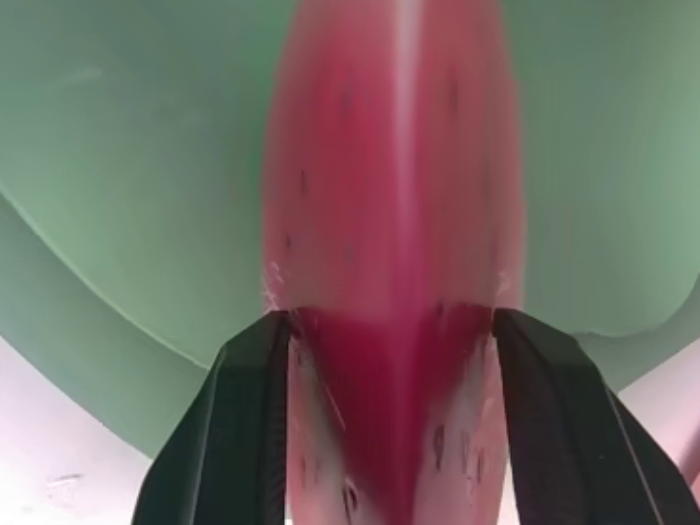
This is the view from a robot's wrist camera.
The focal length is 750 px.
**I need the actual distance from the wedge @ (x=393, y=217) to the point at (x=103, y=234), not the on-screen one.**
7.7 centimetres

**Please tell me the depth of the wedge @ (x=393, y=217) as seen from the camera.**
9.0 centimetres

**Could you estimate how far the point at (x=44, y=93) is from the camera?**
13.5 centimetres

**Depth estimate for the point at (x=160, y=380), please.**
15.9 centimetres

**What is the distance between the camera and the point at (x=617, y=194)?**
17.2 centimetres

